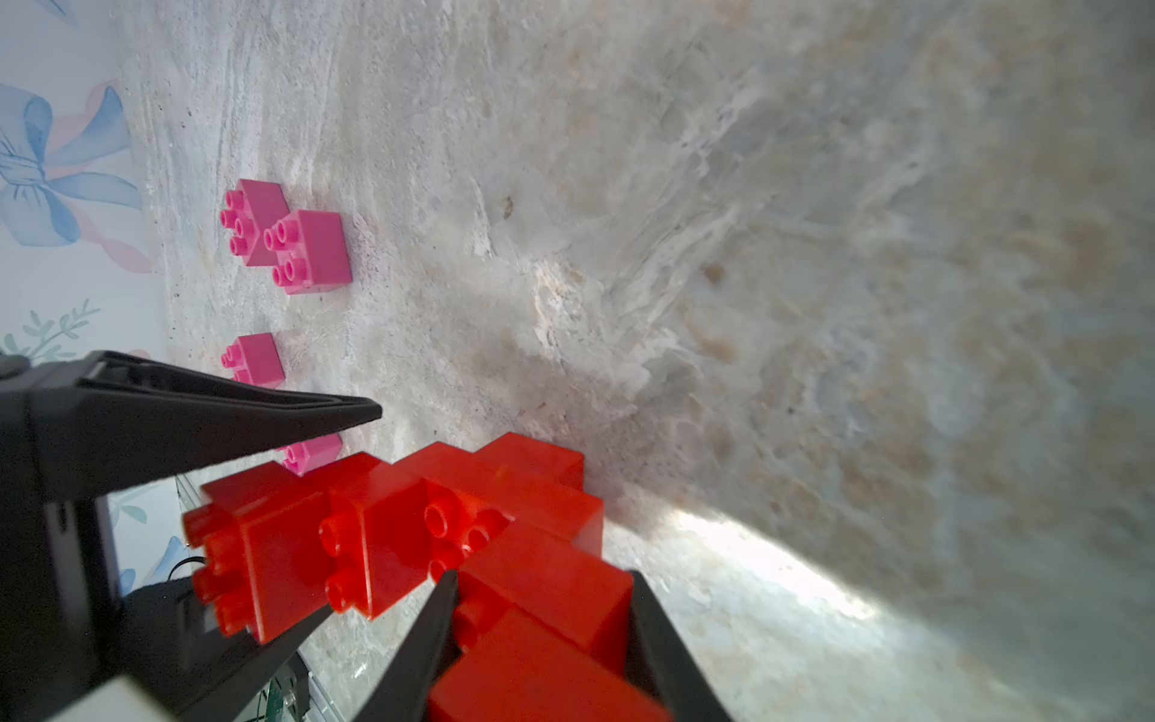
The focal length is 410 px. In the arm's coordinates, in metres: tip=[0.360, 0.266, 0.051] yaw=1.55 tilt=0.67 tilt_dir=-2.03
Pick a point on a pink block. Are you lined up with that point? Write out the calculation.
Pink block: pixel (307, 236)
Going straight down, the gripper lands at: (628, 516)
Offset right in the image ≈ -0.153 m
Offset up in the image ≈ 0.084 m
Image right, in the arm's axes = (cos(yaw), sin(yaw)) = (cos(1.55), sin(1.55)) = (0.021, 1.000)
Image up, in the arm's axes = (-sin(yaw), cos(yaw)) = (-1.000, 0.021)
Move = offset right · image right + offset up · image up = -0.153 · (0.021, 1.000) + 0.084 · (-1.000, 0.021) = (-0.087, -0.151) m
Goal = tip + move = (0.360, 0.266) + (-0.087, -0.151) = (0.273, 0.115) m
Length of the move = √((-0.087)² + (-0.151)²) = 0.174 m
Lined up (within 0.02 m)? 0.174 ≥ 0.02, so no
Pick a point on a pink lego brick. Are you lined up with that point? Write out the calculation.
Pink lego brick: pixel (250, 357)
Going straight down, the gripper lands at: (628, 516)
Offset right in the image ≈ -0.259 m
Offset up in the image ≈ 0.020 m
Image right, in the arm's axes = (cos(yaw), sin(yaw)) = (cos(1.55), sin(1.55)) = (0.021, 1.000)
Image up, in the arm's axes = (-sin(yaw), cos(yaw)) = (-1.000, 0.021)
Move = offset right · image right + offset up · image up = -0.259 · (0.021, 1.000) + 0.020 · (-1.000, 0.021) = (-0.025, -0.259) m
Goal = tip + move = (0.360, 0.266) + (-0.025, -0.259) = (0.335, 0.007) m
Length of the move = √((-0.025)² + (-0.259)²) = 0.260 m
Lined up (within 0.02 m)? 0.260 ≥ 0.02, so no
